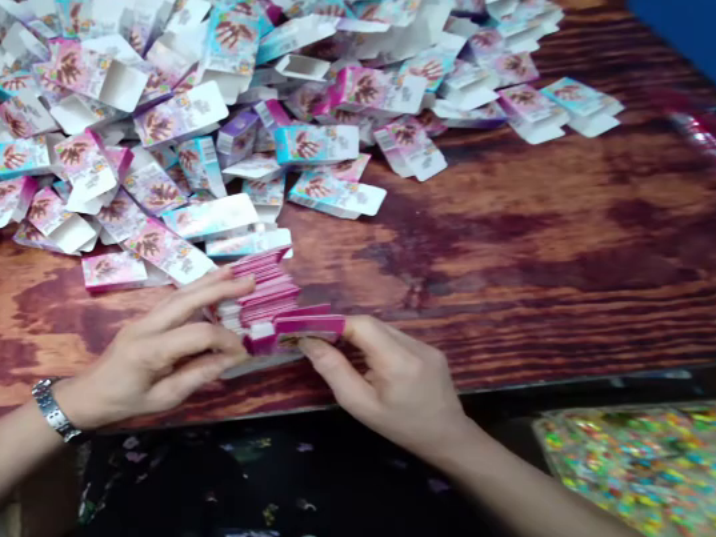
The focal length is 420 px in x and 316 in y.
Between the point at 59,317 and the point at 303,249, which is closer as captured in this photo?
the point at 59,317

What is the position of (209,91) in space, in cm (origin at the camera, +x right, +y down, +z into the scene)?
(-11.2, -19.0, 32.2)

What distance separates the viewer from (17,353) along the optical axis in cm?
29.4

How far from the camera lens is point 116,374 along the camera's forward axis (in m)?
0.212

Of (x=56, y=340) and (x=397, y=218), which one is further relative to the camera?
(x=397, y=218)

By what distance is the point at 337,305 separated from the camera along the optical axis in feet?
1.349

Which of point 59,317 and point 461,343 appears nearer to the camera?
point 59,317

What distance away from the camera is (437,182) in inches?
19.61

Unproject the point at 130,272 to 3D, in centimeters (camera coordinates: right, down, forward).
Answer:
(-19.7, 0.5, 34.2)

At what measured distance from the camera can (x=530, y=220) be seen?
50.8 centimetres

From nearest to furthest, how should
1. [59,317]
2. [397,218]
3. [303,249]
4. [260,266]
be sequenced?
[260,266] < [59,317] < [303,249] < [397,218]

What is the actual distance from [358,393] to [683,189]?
44.6 centimetres

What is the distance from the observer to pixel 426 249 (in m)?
0.462

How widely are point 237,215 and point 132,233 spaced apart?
0.100 metres

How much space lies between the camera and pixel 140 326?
0.231 meters

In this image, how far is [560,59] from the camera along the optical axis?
614mm

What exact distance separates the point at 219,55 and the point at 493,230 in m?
0.330

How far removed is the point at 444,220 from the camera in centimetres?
48.0

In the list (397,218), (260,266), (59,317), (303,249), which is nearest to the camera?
(260,266)

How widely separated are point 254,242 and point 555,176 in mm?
317

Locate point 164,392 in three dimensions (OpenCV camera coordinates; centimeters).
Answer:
(-10.8, 10.1, 22.8)

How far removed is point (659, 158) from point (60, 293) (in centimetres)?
62.0

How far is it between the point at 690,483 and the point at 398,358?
46.0cm
